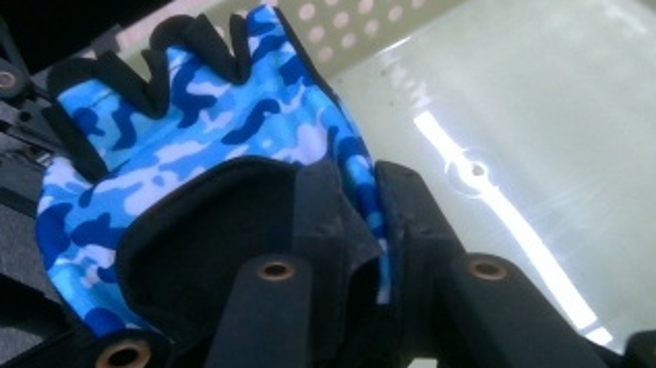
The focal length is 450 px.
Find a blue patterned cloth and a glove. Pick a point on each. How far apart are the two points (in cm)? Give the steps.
Blue patterned cloth: at (274, 118), depth ≈ 10.1 cm
Glove: at (191, 141), depth ≈ 10.3 cm
Gap across the image ≈ 2.0 cm
Depth gap = 10.3 - 10.1 = 0.2 cm
Total distance = sqrt(gap across the image^2 + depth gap^2) = sqrt(2.0^2 + 0.2^2) = 2.0 cm
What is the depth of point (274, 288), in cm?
6.6
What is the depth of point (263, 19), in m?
0.115
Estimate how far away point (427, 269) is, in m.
0.076
